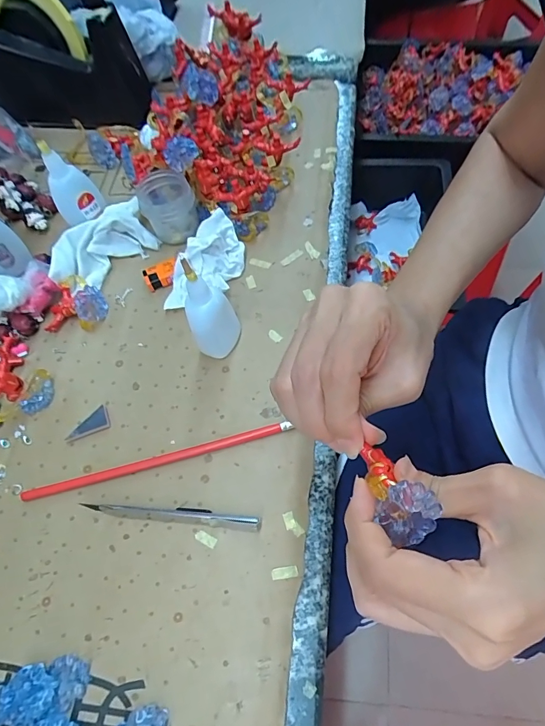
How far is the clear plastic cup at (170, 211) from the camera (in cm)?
41.8
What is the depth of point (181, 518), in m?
0.309
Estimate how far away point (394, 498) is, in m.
0.176
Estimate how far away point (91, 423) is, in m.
0.351
